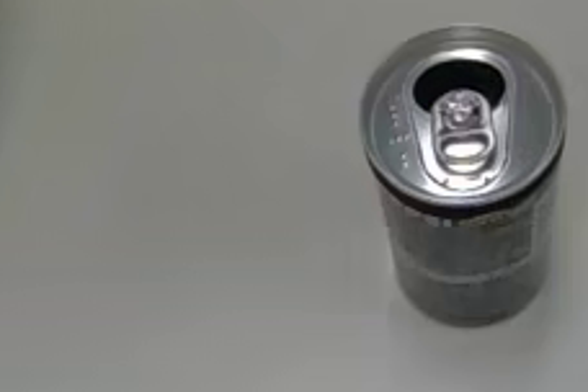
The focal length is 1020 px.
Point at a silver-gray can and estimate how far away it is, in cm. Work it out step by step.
Position in the image: (468, 156)
Opposite edges: (377, 175), (555, 175)
Size in the image = 555 - 377 = 178 px
Physical size ≈ 4.5 cm
Distance = focal length × physical size / size in the image = 1020 × 4.5 / 178 = 25.8 cm
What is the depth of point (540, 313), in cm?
33.9
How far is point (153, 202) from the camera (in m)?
0.39
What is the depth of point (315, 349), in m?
0.35
